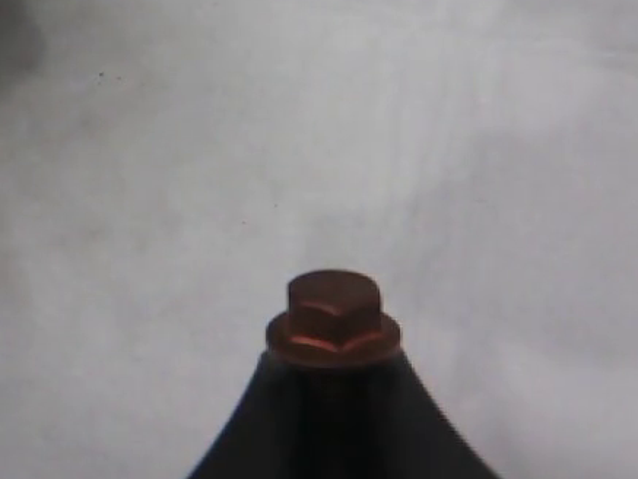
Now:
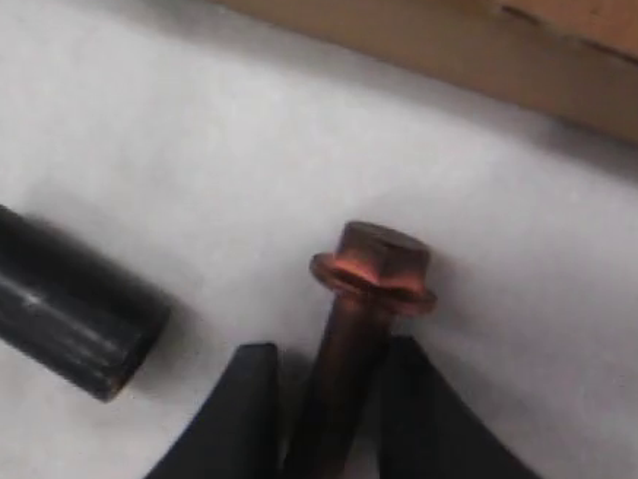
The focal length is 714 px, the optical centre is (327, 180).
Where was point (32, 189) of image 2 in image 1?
out of view
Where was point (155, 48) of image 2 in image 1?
out of view
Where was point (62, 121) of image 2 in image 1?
out of view
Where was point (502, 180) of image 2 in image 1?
out of view
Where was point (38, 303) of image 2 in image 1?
out of view
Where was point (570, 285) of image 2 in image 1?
out of view
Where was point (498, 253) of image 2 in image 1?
out of view
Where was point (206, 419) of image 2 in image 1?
on the gripper
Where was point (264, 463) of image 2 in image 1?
on the gripper
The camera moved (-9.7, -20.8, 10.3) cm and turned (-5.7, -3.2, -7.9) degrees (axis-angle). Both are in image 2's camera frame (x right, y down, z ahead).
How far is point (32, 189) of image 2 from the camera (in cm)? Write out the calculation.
Match in image 1: out of view, so can't triangulate
Depth by eye ≈ 12.4 cm
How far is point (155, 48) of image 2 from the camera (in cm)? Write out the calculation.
Match in image 1: out of view, so can't triangulate
Depth by eye ≈ 12.2 cm
